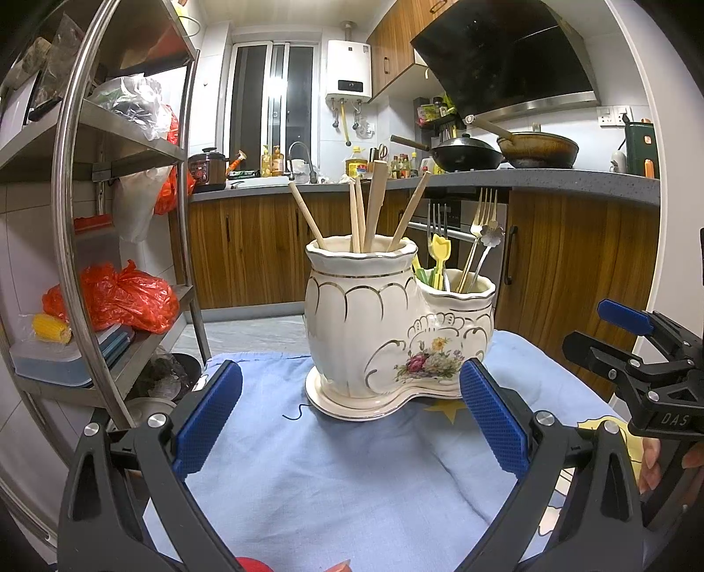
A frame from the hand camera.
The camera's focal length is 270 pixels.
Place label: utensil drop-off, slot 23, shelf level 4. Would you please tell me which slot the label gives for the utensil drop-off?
Slot 23.
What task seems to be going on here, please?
Handling or sorting kitchen utensils.
How much distance separates the camera from the point at (154,274)?
108.2 centimeters
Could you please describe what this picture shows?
A gripper with blue pads reaches over a cloth-covered surface in a kitchen, where a floral white ceramic holder contains chopsticks, forks and other utensils, with a metal shelf rack to the left and pans on the counter behind.
Measure the straight-line distance from the point at (203,262) to the white ceramic two-pot utensil holder at (387,334).
150.9 centimeters
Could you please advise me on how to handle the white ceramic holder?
Gently, keeping it upright.
What depth would a depth sensor at the camera report for the blue cloth at (334,479)?
15.9 centimeters
